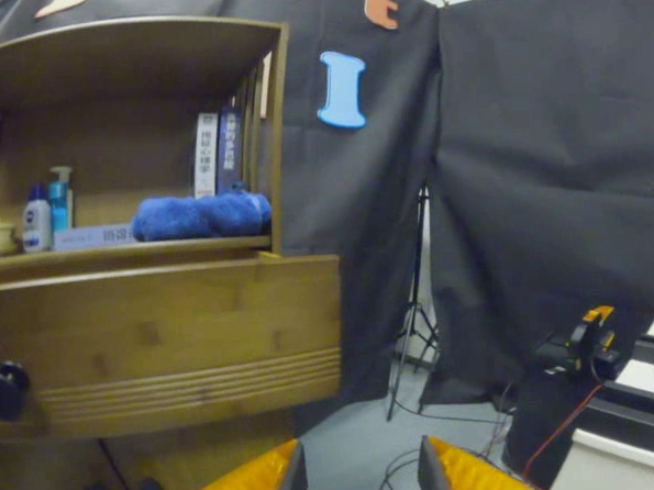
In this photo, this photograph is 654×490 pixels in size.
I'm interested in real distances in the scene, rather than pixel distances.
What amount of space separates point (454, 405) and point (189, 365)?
133.6cm

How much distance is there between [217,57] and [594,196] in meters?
0.992

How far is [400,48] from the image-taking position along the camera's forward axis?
1.114 m

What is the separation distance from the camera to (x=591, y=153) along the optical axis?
800mm

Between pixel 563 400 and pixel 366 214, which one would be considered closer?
pixel 563 400

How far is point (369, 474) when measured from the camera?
2.899 feet

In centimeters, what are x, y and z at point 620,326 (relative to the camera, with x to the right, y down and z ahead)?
(82.0, 21.9, 73.8)

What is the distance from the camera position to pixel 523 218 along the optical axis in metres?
0.958

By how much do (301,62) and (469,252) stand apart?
90.0 cm

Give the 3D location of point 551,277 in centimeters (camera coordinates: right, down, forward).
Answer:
(65.4, 8.2, 90.9)

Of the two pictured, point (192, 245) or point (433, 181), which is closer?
point (192, 245)

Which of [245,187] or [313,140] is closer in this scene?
[245,187]

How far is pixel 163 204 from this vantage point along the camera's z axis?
15.93 inches

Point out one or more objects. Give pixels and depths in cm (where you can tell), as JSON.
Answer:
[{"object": "dark round knob", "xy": [3, 390]}, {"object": "countertop", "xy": [90, 257], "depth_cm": 35.0}, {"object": "blue folded cloth", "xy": [200, 215], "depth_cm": 40.9}]

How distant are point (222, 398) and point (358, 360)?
1047 millimetres

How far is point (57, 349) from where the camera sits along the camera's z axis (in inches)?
7.89

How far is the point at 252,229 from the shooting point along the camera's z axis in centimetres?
44.5

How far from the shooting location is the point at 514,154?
0.974 metres
